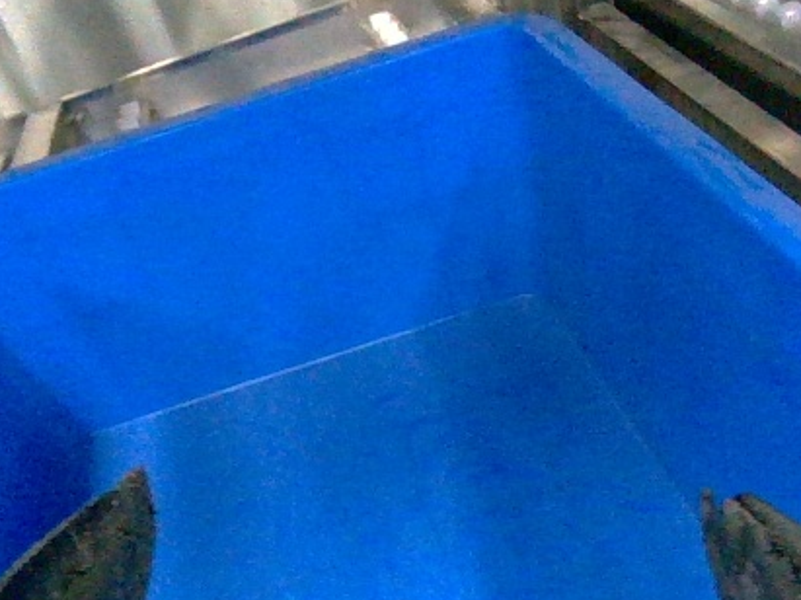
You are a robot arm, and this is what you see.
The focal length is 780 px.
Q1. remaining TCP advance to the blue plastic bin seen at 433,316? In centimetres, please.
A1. ~32.6 cm

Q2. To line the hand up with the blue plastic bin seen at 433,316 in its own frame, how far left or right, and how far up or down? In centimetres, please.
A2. right: 2.9 cm; down: 14.8 cm

